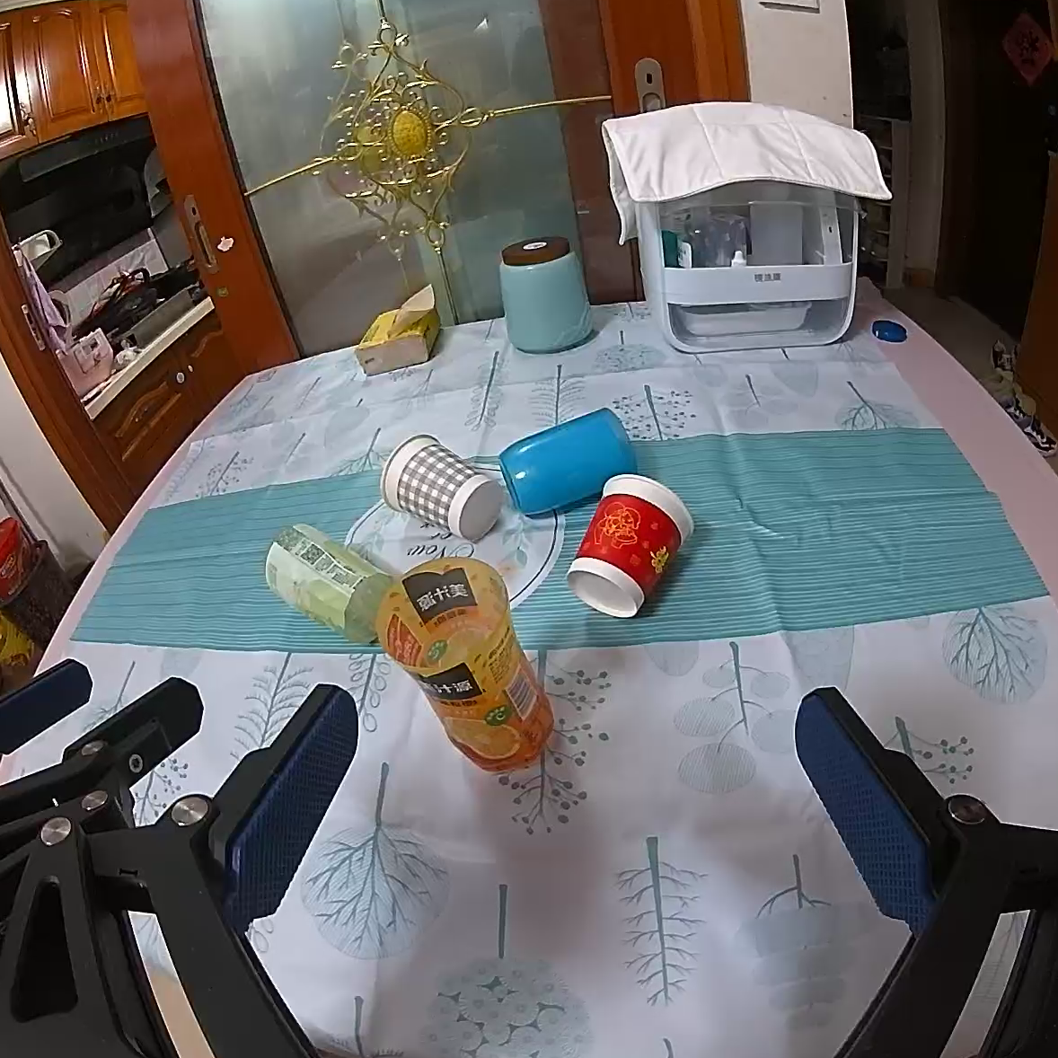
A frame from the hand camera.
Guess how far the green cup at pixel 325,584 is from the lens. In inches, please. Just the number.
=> 17.5
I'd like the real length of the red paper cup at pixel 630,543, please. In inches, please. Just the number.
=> 4.7
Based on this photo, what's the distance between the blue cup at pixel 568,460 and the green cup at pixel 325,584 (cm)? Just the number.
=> 25.4
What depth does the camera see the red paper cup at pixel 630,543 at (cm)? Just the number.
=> 42.9
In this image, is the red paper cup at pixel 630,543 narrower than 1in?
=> no
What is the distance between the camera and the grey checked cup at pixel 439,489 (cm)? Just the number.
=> 51.3
